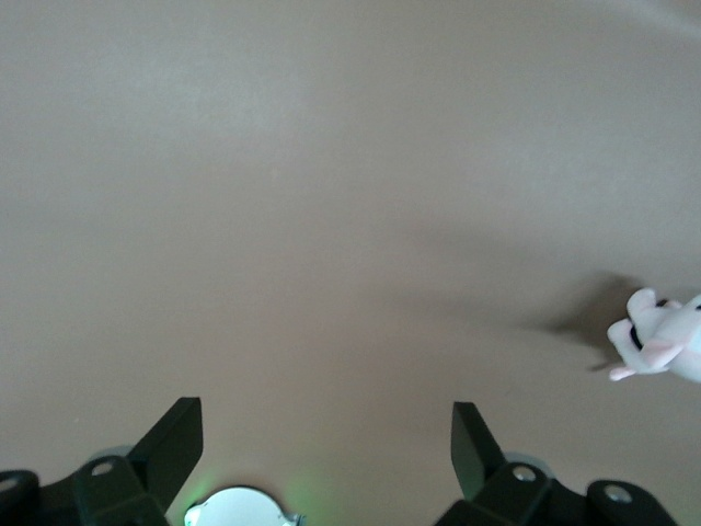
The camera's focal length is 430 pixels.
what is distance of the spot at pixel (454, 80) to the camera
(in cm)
55.9
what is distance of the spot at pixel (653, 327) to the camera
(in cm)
58.4
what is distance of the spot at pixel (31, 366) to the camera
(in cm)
65.1
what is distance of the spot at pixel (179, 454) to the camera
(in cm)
13.4
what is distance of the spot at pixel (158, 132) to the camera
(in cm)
56.8
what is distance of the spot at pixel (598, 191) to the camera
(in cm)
59.8
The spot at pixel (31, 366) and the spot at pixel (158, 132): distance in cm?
41.8
